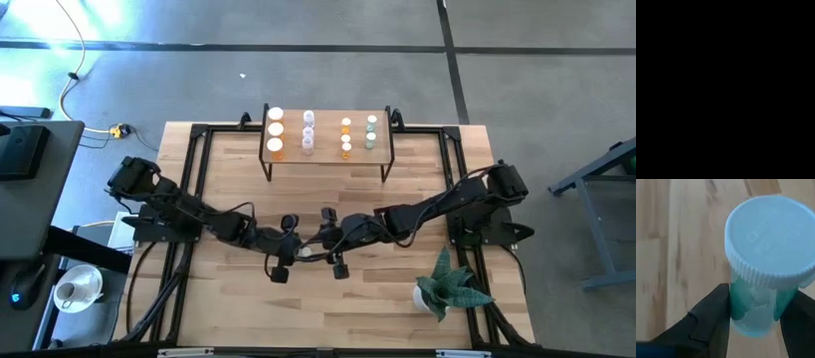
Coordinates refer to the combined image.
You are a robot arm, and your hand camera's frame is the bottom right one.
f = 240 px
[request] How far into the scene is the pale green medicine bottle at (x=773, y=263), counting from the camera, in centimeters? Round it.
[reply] ~6 centimeters.
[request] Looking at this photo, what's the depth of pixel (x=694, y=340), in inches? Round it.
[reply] ~2 inches.
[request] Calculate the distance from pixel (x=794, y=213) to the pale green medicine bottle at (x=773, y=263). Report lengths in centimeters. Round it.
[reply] ~2 centimeters.
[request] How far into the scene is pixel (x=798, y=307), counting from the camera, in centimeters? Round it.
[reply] ~8 centimeters.
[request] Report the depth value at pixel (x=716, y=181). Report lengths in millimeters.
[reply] ~296 millimeters.
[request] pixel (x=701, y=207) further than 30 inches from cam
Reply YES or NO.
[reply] NO.
